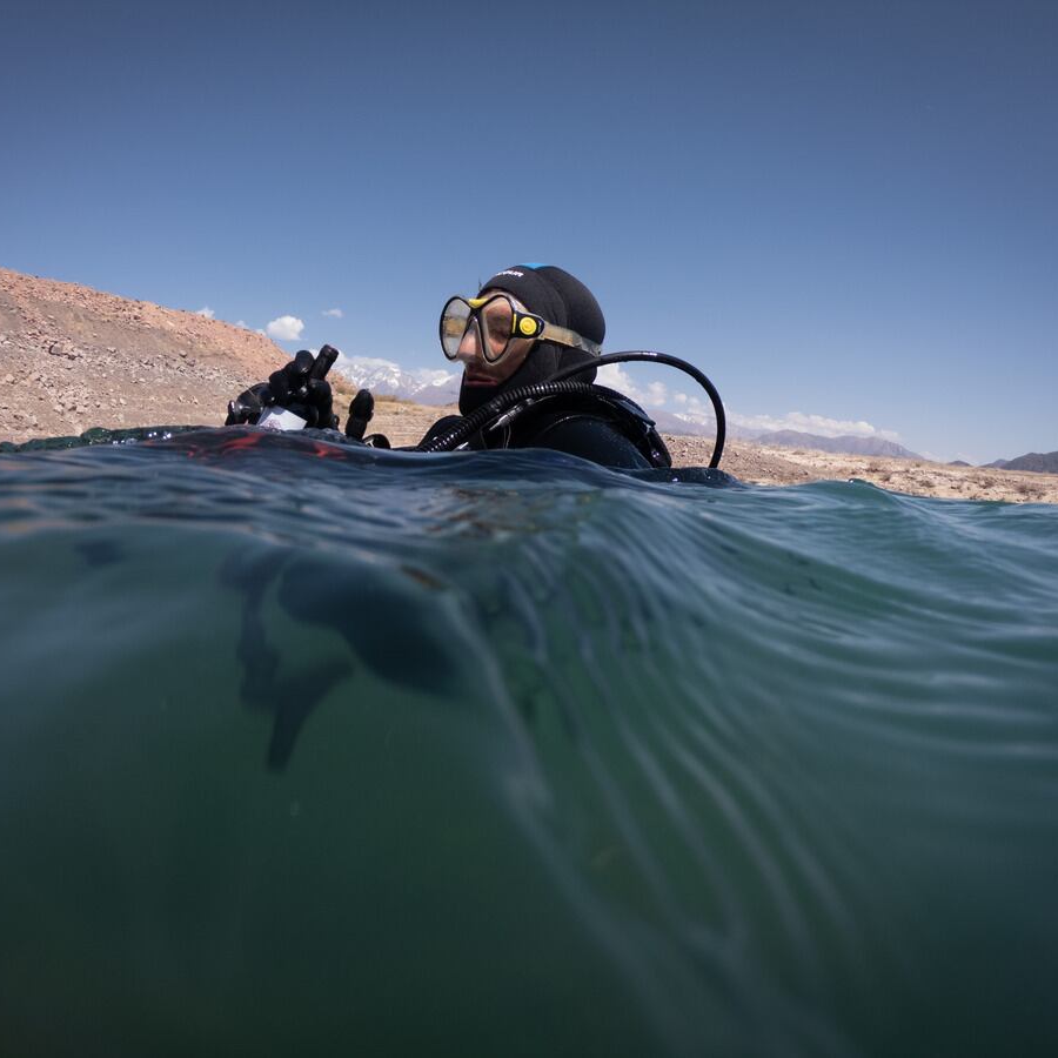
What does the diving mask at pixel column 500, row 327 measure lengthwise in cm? 27.0
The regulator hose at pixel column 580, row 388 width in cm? 3.6
